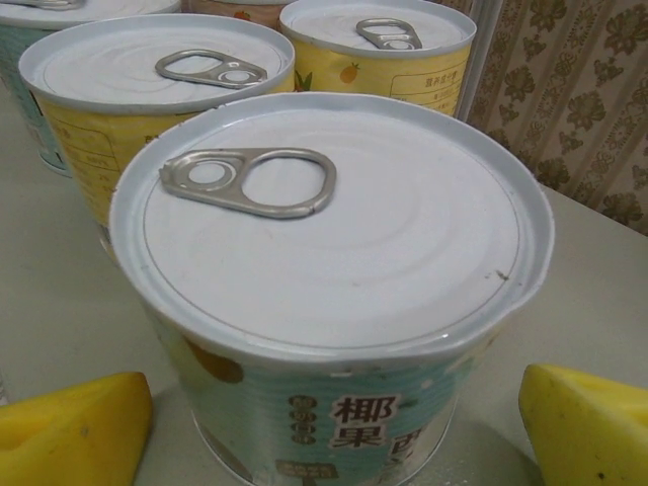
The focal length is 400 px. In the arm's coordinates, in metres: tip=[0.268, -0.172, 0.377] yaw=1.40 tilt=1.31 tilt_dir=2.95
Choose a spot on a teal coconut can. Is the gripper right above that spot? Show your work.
Teal coconut can: at (329, 252)
Spot straight below the gripper: (335, 387)
Offset right in the image: about -0.003 m
Offset up in the image: about -0.006 m (measured parallel to the ground, though from here the point appears above the landing spot)
Image right, in the arm's axes = (cos(yaw), sin(yaw)) = (cos(1.40), sin(1.40)) = (0.170, 0.985)
Image up, in the arm's axes = (-sin(yaw), cos(yaw)) = (-0.985, 0.170)
Move = offset right * image right + offset up * image up = -0.003 * (0.170, 0.985) + (-0.006) * (-0.985, 0.170) = (0.005, -0.004) m
Target = tip + move = (0.268, -0.172) + (0.005, -0.004) = (0.273, -0.176) m
Distance to move = sqrt(0.005^2 + (-0.004)^2) = 0.006 m
Lined up (within 0.02 m)? 0.006 < 0.02, so yes
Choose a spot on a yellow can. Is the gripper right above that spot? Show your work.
Yellow can: at (403, 50)
Spot straight below the gripper: (335, 387)
Offset right in the image: about 0.022 m
Offset up in the image: about 0.086 m
Image right, in the arm's axes = (cos(yaw), sin(yaw)) = (cos(1.40), sin(1.40)) = (0.170, 0.985)
Image up, in the arm's axes = (-sin(yaw), cos(yaw)) = (-0.985, 0.170)
Move = offset right * image right + offset up * image up = 0.022 * (0.170, 0.985) + 0.086 * (-0.985, 0.170) = (-0.081, 0.036) m
Target = tip + move = (0.268, -0.172) + (-0.081, 0.036) = (0.187, -0.136) m
Distance to move = sqrt((-0.081)^2 + 0.036^2) = 0.089 m
Lined up (within 0.02 m)? 0.089 >= 0.02, so no
